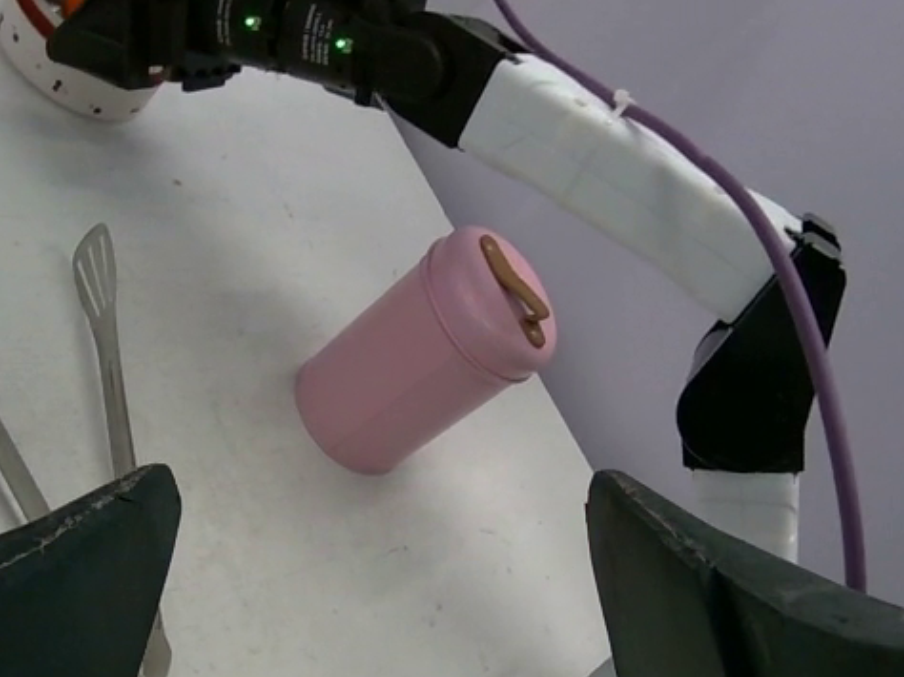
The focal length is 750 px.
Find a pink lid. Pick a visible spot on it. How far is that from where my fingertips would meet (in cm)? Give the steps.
Where the fingertips would meet: pixel (378, 484), depth ≈ 14.9 cm
Pink lid: pixel (489, 298), depth ≈ 46.2 cm
Forward = object depth − fingertip depth = 46.2 − 14.9 = 31.3 cm
Right of the fingertips ≈ 5.7 cm
Down from the fingertips ≈ -7.9 cm
Straight-line distance = √(forward² + right² + down²) = √(31.3² + 5.7² + (-7.9)²) = 32.8 cm
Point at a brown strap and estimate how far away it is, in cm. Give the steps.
Pixel: (536, 307)
Edges: (493, 238), (547, 339)
Size in the image = √((547 − 493)² + (339 − 238)²) = 115 px
Actual size ≈ 7.5 cm
Depth = focal length × actual size ÷ size in the image = 750 × 7.5 ÷ 115 = 48.9 cm
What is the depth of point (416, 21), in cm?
38.7
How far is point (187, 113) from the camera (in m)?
0.63
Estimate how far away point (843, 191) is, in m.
0.69
